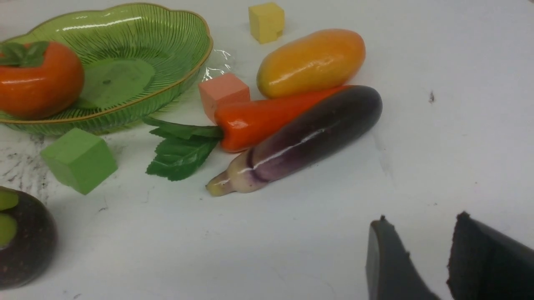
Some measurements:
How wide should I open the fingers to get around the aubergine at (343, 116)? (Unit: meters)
about 0.036 m

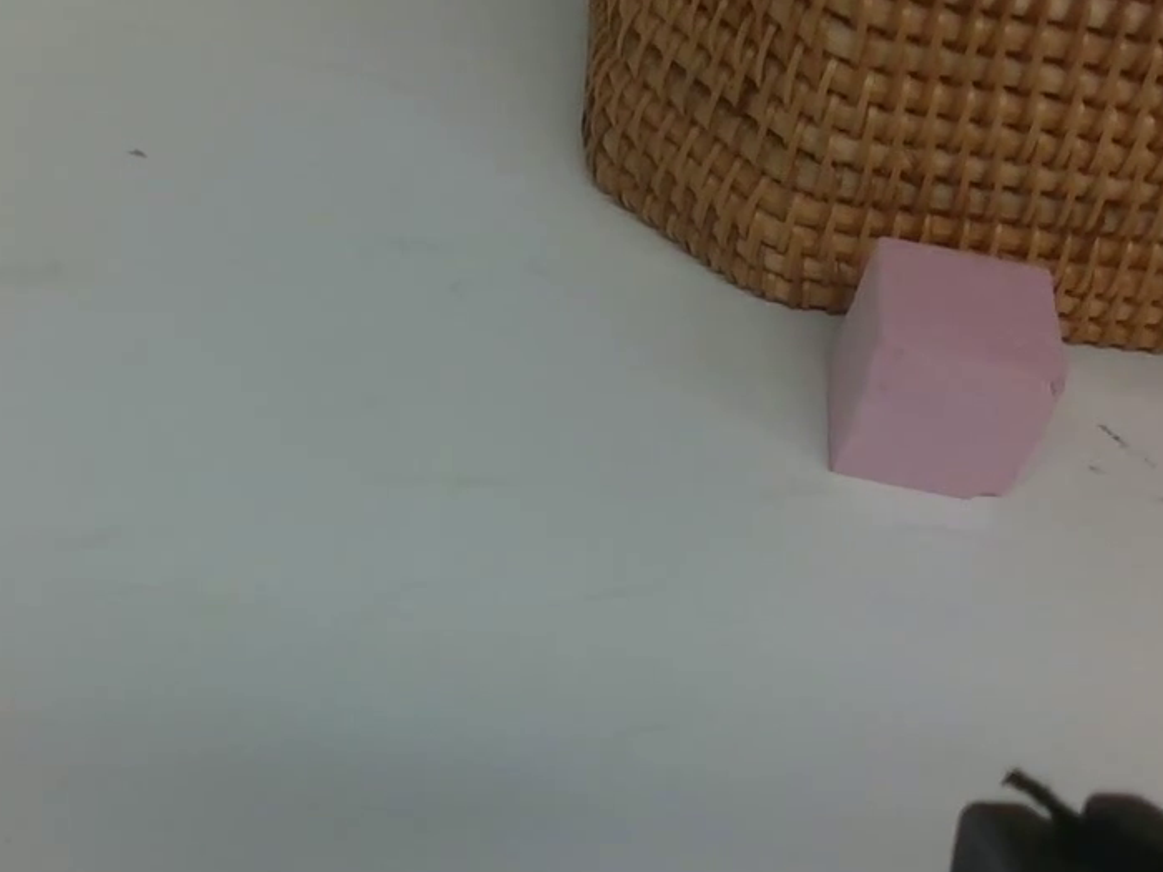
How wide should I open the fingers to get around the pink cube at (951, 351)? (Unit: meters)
about 0.045 m

